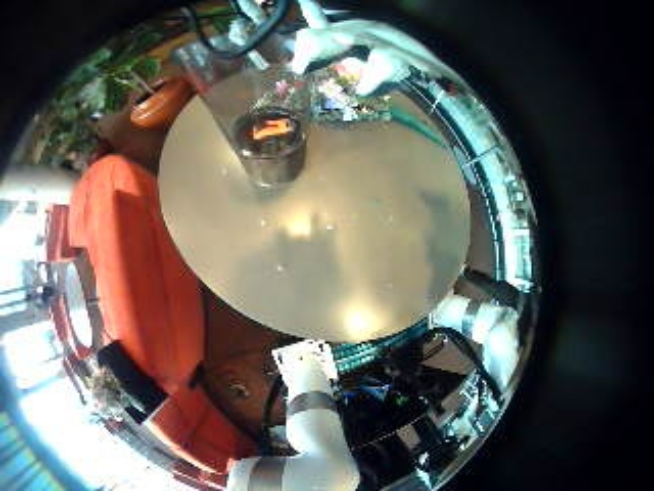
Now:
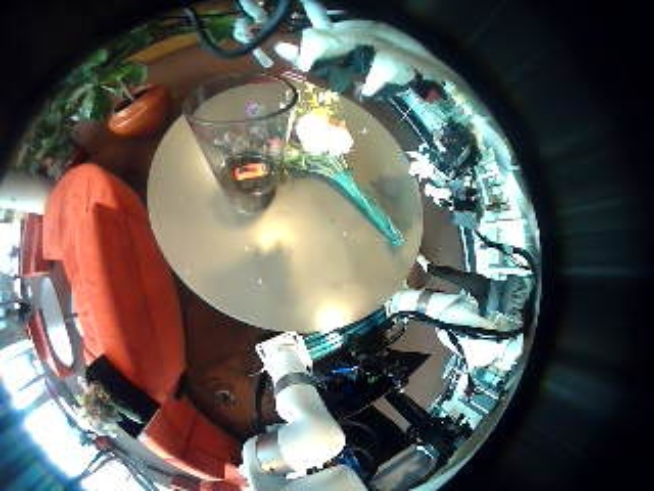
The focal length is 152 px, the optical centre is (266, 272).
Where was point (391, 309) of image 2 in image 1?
[434, 321]
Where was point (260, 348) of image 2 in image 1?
[278, 355]
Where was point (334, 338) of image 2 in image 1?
[366, 350]
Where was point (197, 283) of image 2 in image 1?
[206, 269]
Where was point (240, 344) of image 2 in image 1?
[260, 341]
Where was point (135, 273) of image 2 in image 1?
[155, 259]
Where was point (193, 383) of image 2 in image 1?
[208, 374]
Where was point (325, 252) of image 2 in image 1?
[366, 239]
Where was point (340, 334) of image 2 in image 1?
[373, 346]
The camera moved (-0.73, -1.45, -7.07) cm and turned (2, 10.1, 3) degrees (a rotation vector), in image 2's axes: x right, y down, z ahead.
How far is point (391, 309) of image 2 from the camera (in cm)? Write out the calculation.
In image 1: (434, 321)
Lens distortion: too large to triangulate
Estimated depth ≈ 43.2 cm
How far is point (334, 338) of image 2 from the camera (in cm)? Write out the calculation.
In image 1: (366, 350)
Lens distortion: too large to triangulate
Estimated depth ≈ 44.2 cm
